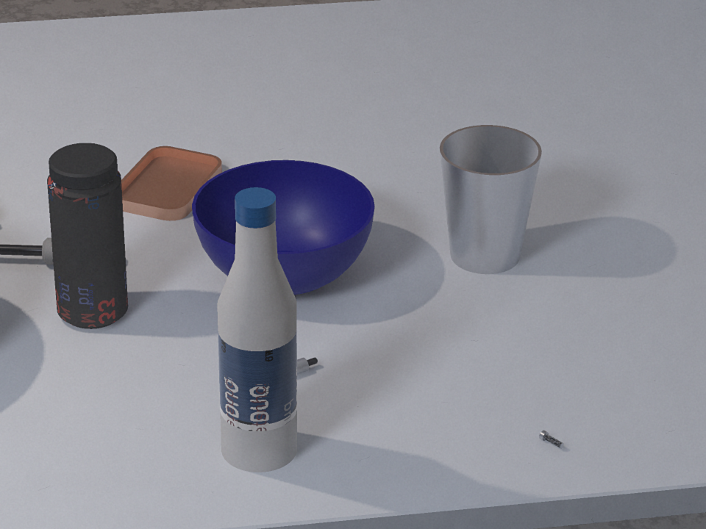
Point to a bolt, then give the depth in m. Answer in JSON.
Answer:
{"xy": [550, 438], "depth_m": 1.697}

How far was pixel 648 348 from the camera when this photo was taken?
5.950 ft

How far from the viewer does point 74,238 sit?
1.77 m

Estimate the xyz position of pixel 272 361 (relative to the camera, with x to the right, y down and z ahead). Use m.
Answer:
(-0.061, 0.073, 1.611)

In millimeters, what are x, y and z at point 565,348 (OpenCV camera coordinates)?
(180, 71, 1812)

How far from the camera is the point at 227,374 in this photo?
5.337 ft

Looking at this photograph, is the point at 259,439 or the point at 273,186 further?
the point at 273,186

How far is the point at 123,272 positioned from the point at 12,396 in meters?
0.15

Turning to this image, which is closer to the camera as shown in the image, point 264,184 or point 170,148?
point 264,184

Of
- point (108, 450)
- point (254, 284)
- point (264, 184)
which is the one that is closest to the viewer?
point (254, 284)

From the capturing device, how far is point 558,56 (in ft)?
7.45

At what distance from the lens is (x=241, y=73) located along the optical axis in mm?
2230

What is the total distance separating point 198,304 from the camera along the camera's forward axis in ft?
6.11

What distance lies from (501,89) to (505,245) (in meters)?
0.35

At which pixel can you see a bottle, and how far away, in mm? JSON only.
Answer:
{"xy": [257, 344], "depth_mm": 1600}

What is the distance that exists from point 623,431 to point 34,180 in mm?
649

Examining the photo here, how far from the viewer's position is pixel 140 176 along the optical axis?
2041mm

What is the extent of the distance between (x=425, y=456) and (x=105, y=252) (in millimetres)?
326

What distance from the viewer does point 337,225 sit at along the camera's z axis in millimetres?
1926
